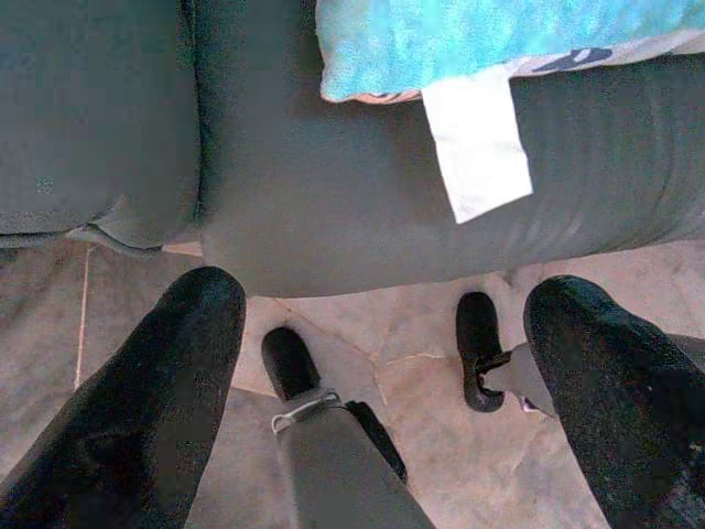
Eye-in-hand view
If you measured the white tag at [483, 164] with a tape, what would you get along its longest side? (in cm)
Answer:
It measures roughly 6.3 cm.
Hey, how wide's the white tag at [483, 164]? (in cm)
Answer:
The white tag at [483, 164]: about 4.1 cm.
